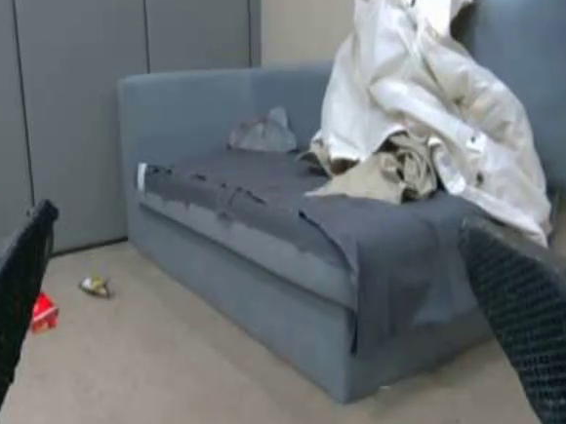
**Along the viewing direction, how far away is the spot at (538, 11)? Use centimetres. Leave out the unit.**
116.6

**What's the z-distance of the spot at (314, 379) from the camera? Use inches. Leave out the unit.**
40.2

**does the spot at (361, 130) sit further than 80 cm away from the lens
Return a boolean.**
True

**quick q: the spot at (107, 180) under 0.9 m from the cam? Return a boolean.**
False

